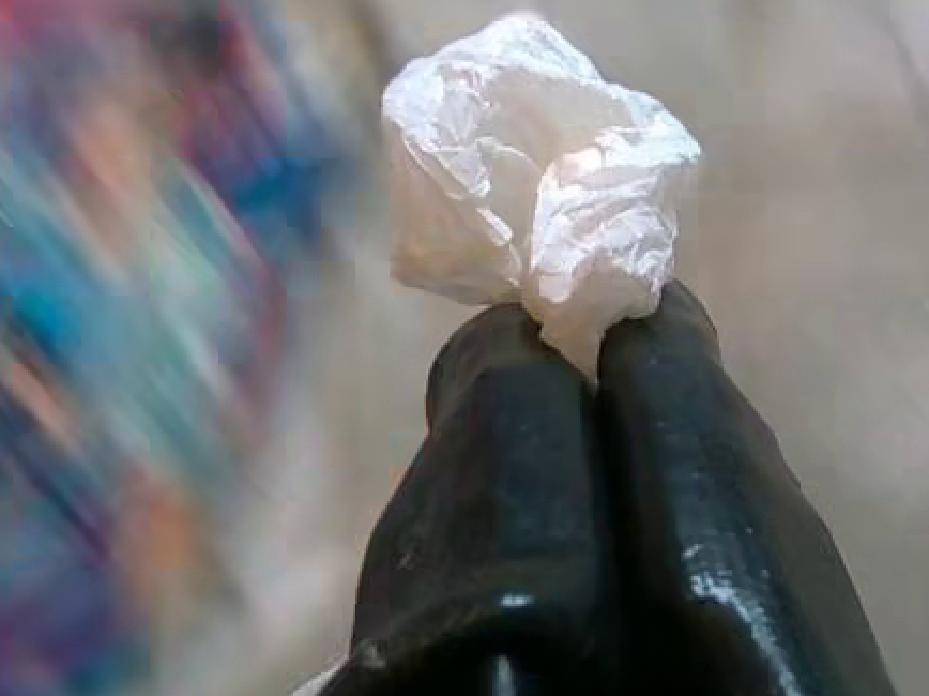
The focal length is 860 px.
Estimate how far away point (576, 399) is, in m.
0.069
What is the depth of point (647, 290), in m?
0.075
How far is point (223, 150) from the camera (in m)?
0.172
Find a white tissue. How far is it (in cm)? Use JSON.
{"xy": [540, 174], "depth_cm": 8.1}
